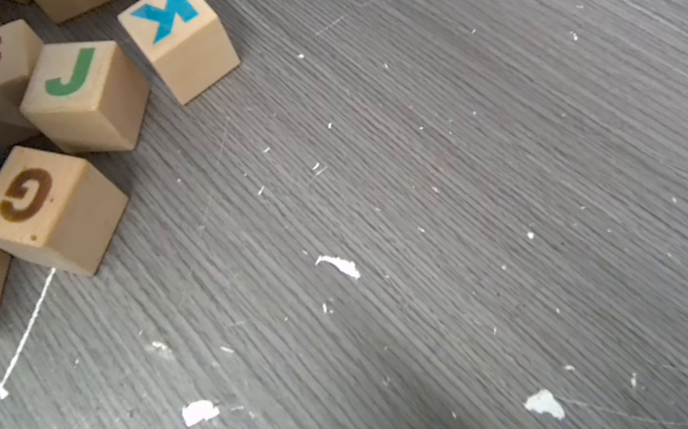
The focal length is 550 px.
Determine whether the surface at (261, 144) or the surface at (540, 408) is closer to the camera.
The surface at (540, 408)
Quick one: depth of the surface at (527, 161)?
Approximately 19.1 cm
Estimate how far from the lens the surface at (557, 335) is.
Approximately 16.8 cm
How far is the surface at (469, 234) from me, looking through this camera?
Approximately 18.5 cm
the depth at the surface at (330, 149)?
Approximately 20.7 cm
